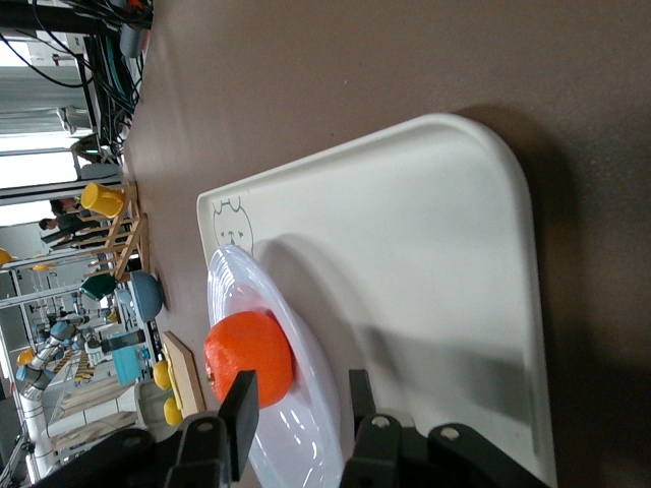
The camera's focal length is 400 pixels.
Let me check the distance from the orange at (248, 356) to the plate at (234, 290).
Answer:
6.1 cm.
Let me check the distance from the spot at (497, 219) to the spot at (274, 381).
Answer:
18.0 cm.
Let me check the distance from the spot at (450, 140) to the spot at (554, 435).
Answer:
10.7 cm.
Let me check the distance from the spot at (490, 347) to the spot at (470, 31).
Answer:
11.0 cm.
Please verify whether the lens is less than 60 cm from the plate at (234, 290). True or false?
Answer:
True.
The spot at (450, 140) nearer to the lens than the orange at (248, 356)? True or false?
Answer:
True.
